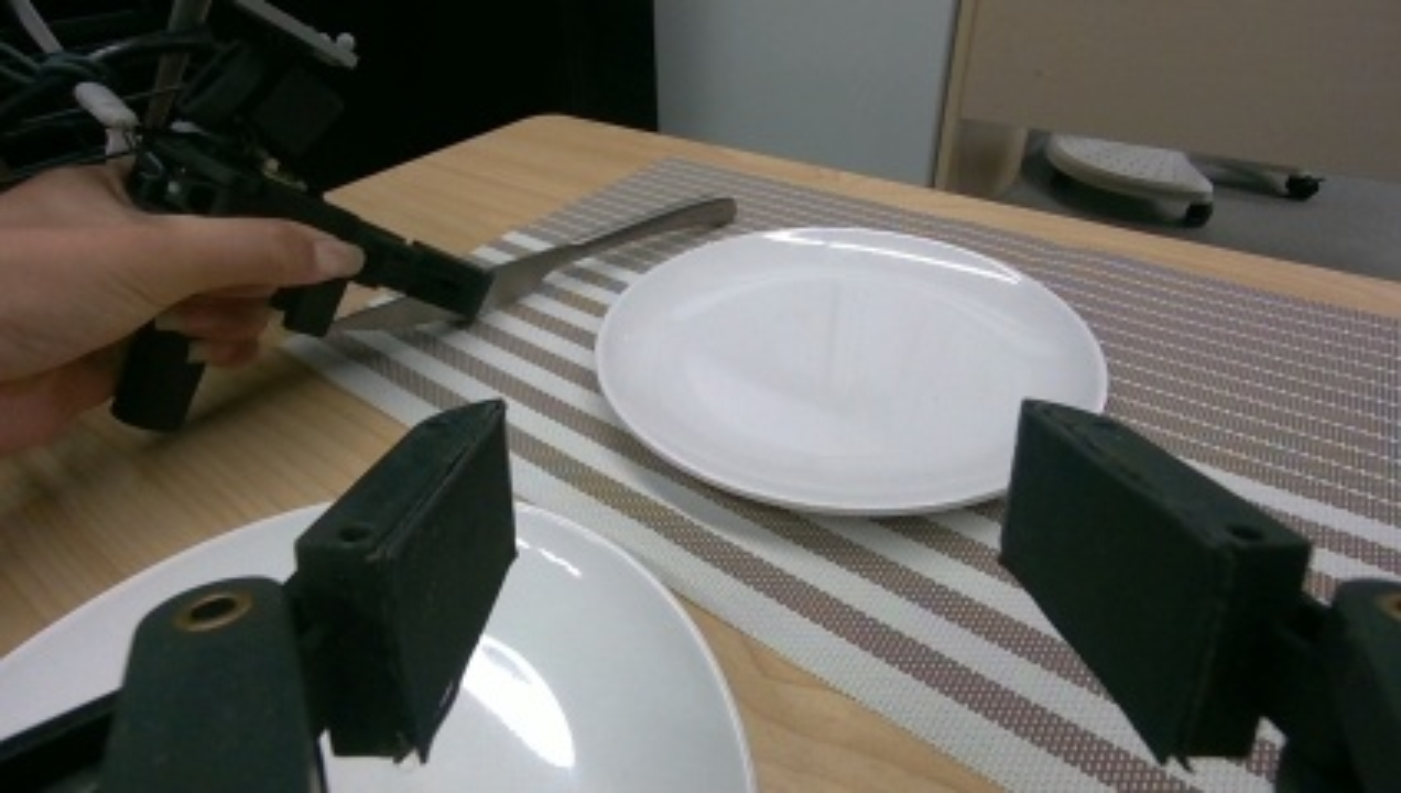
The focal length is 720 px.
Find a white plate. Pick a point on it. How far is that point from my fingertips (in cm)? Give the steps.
Where the fingertips would meet: pixel (755, 437), depth ≈ 11.2 cm
White plate: pixel (824, 355), depth ≈ 31.2 cm
Ahead = object depth − fingertip depth = 31.2 − 11.2 = 20.0 cm
Right of the fingertips ≈ 4.6 cm
Down from the fingertips ≈ -2.4 cm
Distance = √(ahead² + right² + down²) = √(20.0² + 4.6² + (-2.4)²) = 20.7 cm
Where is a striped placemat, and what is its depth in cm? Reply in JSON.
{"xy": [1253, 371], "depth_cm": 29.4}
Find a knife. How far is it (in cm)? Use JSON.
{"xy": [507, 279], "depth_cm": 35.8}
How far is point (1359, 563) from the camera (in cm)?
21.7
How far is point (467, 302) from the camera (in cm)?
33.4
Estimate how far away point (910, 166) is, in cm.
150.8
